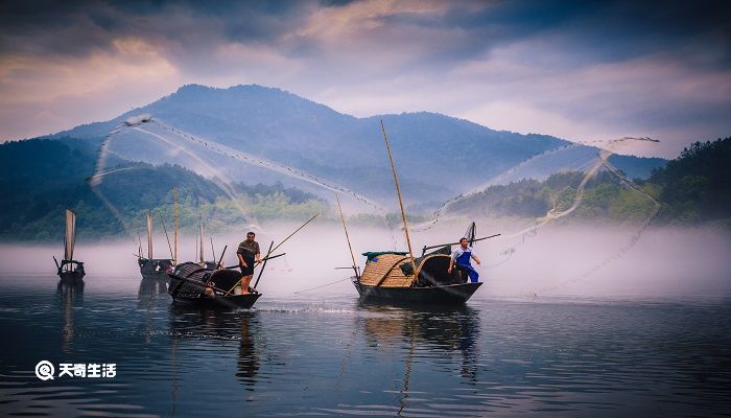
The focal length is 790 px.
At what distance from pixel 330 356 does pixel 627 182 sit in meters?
20.4

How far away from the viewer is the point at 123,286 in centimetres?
7869

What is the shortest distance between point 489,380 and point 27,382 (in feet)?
46.1

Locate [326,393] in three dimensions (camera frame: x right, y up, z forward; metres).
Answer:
(-1.12, -5.27, 22.58)

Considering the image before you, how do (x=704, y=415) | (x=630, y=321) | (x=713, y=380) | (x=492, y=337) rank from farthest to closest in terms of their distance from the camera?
(x=630, y=321) → (x=492, y=337) → (x=713, y=380) → (x=704, y=415)

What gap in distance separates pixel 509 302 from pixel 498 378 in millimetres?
34720

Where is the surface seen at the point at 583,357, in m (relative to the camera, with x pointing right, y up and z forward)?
(8.31, -5.68, 30.12)

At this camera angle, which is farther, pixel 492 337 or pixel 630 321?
pixel 630 321

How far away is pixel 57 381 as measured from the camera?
2361 cm

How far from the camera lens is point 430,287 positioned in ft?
166

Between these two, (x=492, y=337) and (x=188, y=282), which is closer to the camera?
(x=492, y=337)

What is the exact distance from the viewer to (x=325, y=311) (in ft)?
164

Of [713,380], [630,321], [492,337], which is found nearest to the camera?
[713,380]

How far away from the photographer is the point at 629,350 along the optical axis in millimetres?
32375

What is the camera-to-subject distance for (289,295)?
6869 centimetres

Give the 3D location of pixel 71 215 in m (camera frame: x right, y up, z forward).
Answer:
(-29.24, -0.68, 78.50)

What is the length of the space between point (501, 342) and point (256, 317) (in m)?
15.9

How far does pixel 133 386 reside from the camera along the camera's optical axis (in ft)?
76.0

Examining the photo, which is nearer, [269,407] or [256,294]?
[269,407]

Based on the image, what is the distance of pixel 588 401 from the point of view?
21.9 meters

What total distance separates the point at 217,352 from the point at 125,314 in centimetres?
1906

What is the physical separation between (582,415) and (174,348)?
666 inches

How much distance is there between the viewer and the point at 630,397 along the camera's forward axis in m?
22.5
